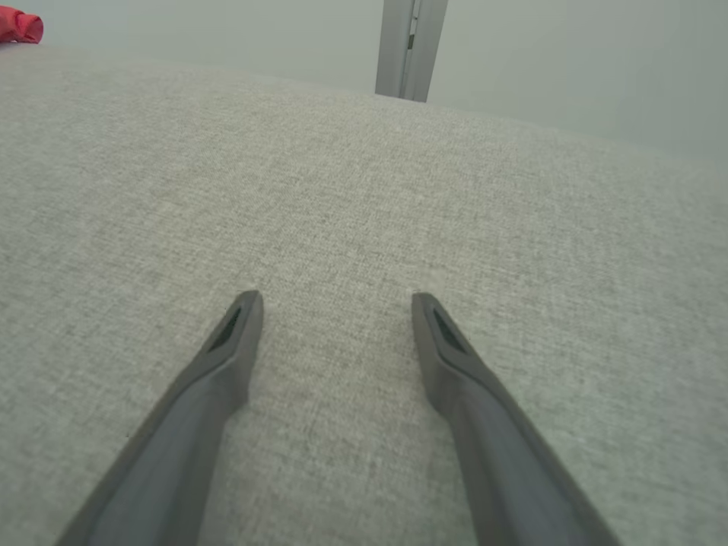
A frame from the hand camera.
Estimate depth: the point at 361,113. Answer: 21.1 cm
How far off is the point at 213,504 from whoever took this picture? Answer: 7.2 cm
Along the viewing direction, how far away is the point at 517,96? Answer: 50.0 cm
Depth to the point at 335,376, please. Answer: 9.4 cm
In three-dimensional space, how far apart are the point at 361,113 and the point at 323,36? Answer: 38.2 cm
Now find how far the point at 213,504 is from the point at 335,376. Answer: 3.8 cm
